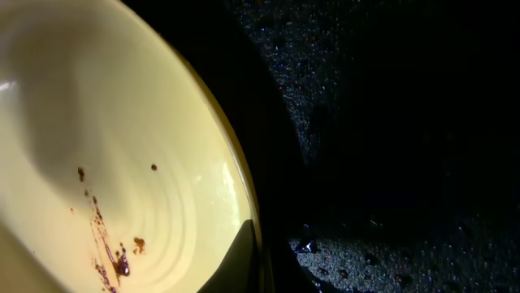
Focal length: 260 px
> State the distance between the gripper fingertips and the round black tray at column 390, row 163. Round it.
~5 cm
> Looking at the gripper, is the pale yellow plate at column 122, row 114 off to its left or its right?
Left
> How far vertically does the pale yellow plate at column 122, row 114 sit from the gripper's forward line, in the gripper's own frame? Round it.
Up: 4 cm
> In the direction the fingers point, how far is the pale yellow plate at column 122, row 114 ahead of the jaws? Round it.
~3 cm
